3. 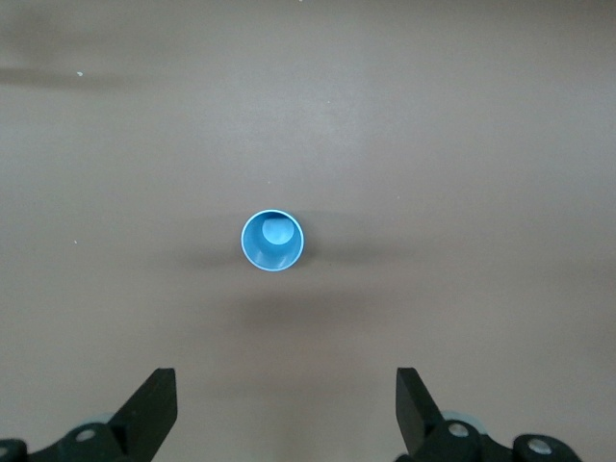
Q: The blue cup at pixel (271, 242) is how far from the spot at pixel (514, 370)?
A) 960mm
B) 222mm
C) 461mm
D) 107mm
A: C
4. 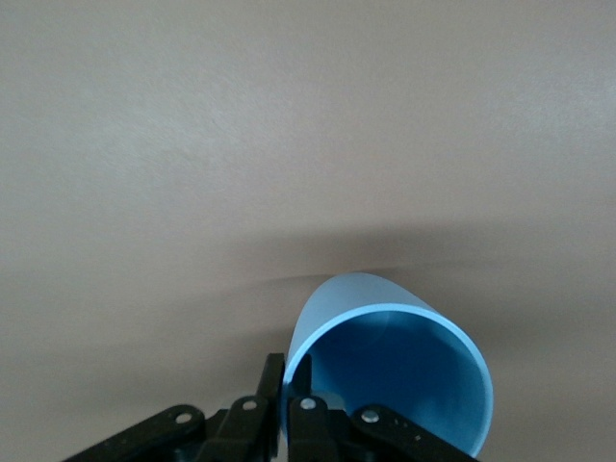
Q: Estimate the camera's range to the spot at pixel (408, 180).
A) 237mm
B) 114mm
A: A
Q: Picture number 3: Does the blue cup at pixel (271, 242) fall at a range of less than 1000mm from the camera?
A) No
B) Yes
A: B
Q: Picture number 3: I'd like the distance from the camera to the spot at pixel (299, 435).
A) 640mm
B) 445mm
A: A
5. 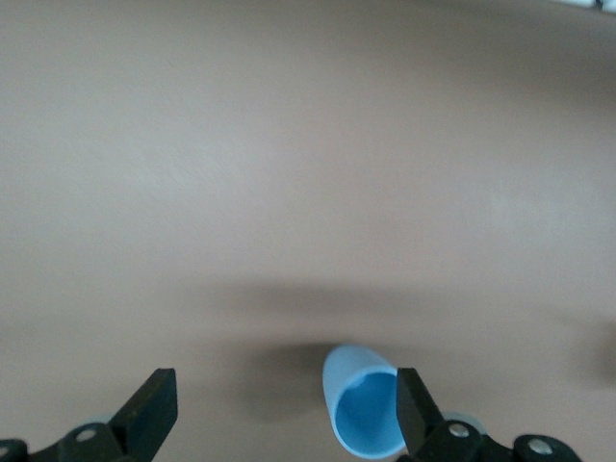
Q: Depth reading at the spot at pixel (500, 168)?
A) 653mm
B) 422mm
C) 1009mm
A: B
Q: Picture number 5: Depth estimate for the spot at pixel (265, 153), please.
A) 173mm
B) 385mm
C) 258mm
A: B
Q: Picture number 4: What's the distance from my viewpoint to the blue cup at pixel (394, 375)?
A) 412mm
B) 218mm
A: B
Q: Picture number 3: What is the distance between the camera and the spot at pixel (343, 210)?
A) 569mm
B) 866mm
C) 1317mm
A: A
